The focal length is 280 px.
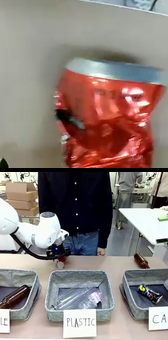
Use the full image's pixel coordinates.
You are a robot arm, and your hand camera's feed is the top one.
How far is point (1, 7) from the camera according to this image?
0.132 metres

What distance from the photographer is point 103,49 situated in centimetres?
14.5

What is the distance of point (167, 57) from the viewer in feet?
0.501

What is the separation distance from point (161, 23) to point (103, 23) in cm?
3.4

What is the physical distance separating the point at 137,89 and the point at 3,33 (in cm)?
6.8

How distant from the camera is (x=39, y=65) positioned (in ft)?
0.452

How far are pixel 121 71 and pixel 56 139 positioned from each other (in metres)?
0.052

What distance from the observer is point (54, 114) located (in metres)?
0.142

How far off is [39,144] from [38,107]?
1.9cm

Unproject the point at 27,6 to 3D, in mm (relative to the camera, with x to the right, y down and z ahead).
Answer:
(-27, -38, 135)

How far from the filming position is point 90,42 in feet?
0.470

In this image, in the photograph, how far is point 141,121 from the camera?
0.125 metres

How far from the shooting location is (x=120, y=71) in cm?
11.9

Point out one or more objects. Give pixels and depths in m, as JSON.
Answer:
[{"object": "red can", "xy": [107, 167], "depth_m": 0.125}]

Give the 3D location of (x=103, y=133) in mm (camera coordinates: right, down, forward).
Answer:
(9, 22, 123)
